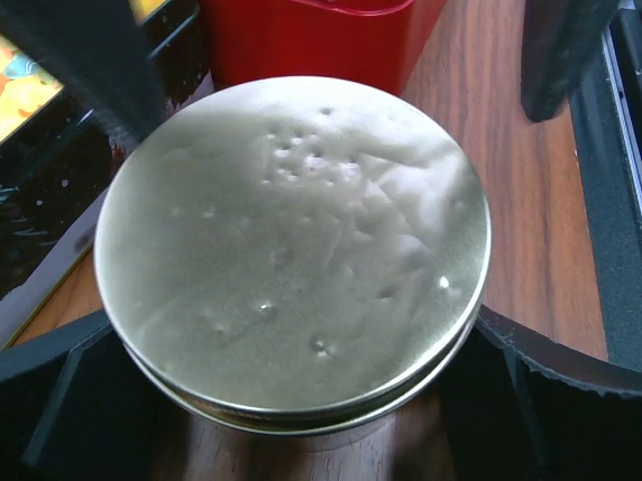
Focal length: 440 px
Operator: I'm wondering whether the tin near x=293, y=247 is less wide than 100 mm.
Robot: Yes.
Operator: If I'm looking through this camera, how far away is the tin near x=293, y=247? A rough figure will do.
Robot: Approx. 0.09 m.
